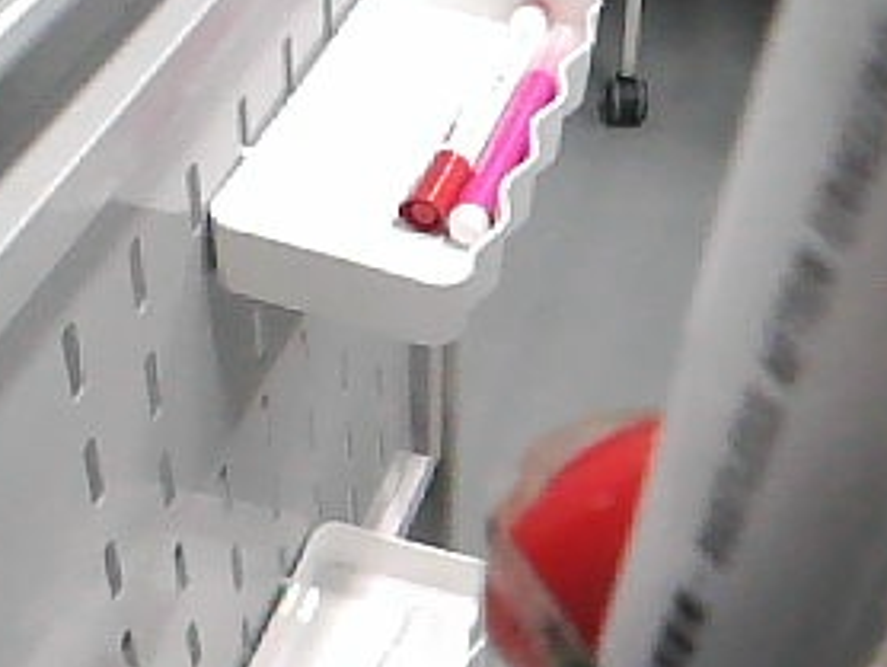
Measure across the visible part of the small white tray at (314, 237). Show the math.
Physical size: about 9.1 cm
Edge pixels: (302, 86), (530, 195)
Size in the image = sqrt((530 - 302)^2 + (195 - 86)^2) = 253 px
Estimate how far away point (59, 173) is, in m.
0.371
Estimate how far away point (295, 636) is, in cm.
65.1
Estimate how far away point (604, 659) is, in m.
0.089
